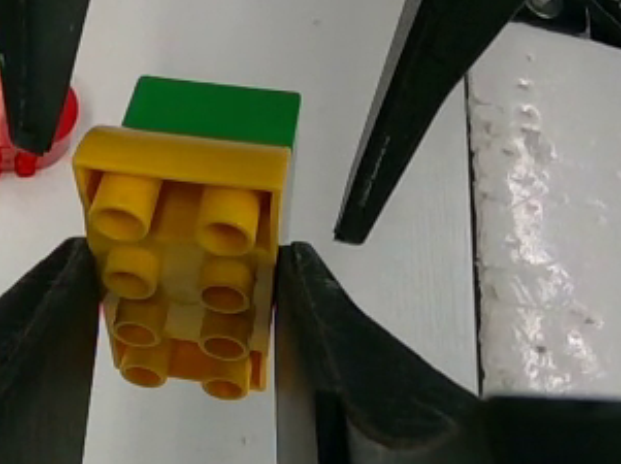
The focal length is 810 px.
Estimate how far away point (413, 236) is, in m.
0.419
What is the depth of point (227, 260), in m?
0.125
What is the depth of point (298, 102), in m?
0.148
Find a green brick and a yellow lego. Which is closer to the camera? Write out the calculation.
Green brick: at (164, 106), depth ≈ 14.6 cm
Yellow lego: at (182, 209), depth ≈ 12.2 cm
Depths: 12.2 < 14.6
Answer: yellow lego
